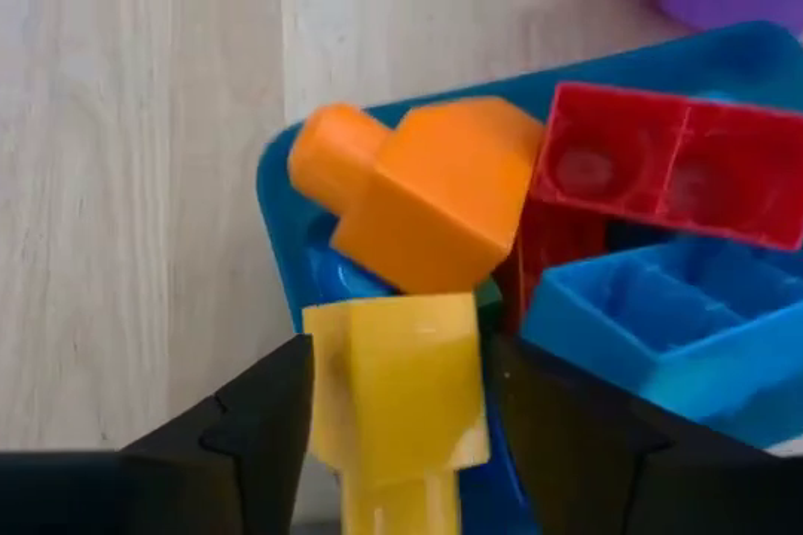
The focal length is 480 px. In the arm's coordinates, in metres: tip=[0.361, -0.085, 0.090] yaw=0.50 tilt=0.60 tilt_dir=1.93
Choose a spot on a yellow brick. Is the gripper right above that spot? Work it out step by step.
Yellow brick: at (400, 390)
Going straight down, the gripper lands at: (401, 353)
Gap right in the image ≈ -0.003 m
Gap up in the image ≈ -0.009 m
Image right, in the arm's axes = (cos(yaw), sin(yaw)) = (cos(0.50), sin(0.50)) = (0.878, 0.479)
Image up, in the arm's axes = (-sin(yaw), cos(yaw)) = (-0.479, 0.878)
Move = gap right × image right + gap up × image up = -0.003 × (0.878, 0.479) + (-0.009) × (-0.479, 0.878) = (0.002, -0.009) m
Target = tip + move = (0.361, -0.085) + (0.002, -0.009) = (0.363, -0.094) m
Distance to move = √(0.002² + (-0.009)²) = 0.009 m
Lined up (within 0.02 m)? 0.009 < 0.02, so yes
